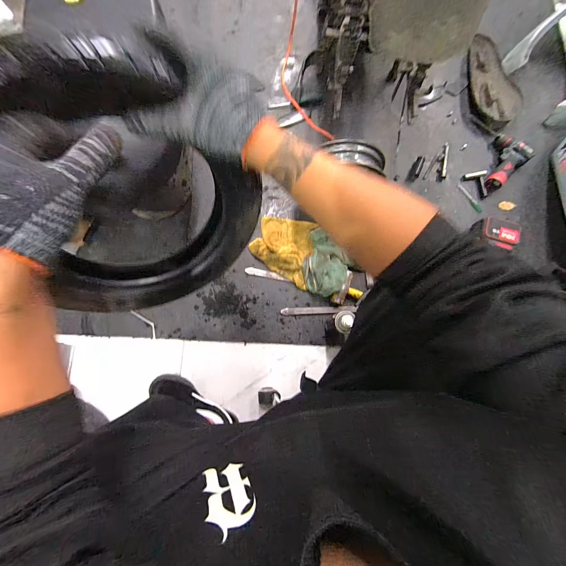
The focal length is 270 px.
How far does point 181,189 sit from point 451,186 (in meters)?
0.91

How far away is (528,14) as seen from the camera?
101.0 centimetres

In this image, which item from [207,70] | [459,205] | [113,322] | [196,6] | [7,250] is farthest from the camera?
[196,6]

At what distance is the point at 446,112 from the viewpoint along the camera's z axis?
959 mm

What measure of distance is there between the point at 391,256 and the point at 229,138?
0.21 meters

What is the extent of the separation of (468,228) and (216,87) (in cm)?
93.7

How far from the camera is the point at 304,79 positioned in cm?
99.2

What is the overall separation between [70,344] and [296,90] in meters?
1.12

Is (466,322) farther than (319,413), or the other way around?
(319,413)

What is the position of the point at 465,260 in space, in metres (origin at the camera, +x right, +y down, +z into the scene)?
(0.167, -0.021, 0.243)

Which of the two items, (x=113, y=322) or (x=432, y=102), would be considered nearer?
(x=113, y=322)

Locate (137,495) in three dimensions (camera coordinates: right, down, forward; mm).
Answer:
(-192, 281, 351)

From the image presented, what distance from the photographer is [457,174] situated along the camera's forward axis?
3.027ft

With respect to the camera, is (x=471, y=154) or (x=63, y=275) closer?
(x=63, y=275)

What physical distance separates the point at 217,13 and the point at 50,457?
1497 millimetres

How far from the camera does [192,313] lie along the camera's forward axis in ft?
2.77

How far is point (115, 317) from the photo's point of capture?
828mm

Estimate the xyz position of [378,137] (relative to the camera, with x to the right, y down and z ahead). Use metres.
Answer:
(0.353, -0.538, 0.984)

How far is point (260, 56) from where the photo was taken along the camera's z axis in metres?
1.02

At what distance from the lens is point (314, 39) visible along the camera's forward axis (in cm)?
102.7

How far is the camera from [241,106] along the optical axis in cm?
26.6

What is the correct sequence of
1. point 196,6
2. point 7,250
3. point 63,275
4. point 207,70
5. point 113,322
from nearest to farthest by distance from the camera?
point 7,250 → point 207,70 → point 63,275 → point 113,322 → point 196,6

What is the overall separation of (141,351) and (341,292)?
64.5cm
